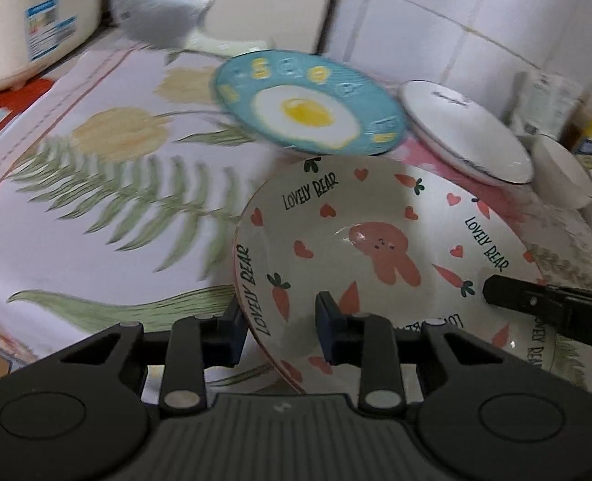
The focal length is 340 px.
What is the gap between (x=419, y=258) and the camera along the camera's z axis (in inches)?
8.03

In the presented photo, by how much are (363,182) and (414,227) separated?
0.045 meters

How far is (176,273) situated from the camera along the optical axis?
0.679 ft

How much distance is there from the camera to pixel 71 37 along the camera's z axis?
0.954 feet

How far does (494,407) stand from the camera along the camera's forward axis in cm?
5.5

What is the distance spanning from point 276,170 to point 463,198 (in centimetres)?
15.1

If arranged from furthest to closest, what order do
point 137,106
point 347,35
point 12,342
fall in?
point 347,35 > point 137,106 > point 12,342

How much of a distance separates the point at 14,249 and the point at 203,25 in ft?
1.164

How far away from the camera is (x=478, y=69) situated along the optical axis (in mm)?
412

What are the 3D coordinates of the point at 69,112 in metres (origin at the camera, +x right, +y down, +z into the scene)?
(-0.223, -0.123, 0.264)

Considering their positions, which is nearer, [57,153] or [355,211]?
[355,211]

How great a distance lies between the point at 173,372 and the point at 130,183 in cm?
21.1

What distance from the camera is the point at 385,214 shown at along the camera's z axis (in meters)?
0.210

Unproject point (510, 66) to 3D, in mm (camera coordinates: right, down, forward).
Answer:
(333, -256, 394)

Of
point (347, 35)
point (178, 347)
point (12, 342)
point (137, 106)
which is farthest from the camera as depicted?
point (347, 35)

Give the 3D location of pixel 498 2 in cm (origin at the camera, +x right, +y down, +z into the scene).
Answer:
(30.0, -33.4, 33.4)

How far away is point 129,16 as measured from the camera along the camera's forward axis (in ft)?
1.161

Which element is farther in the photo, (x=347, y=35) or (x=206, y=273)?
(x=347, y=35)

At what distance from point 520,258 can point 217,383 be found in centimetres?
19.6

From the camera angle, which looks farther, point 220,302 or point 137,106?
point 137,106

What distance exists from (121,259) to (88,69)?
0.262 metres

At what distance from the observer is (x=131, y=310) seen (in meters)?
0.185

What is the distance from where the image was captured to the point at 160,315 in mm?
189
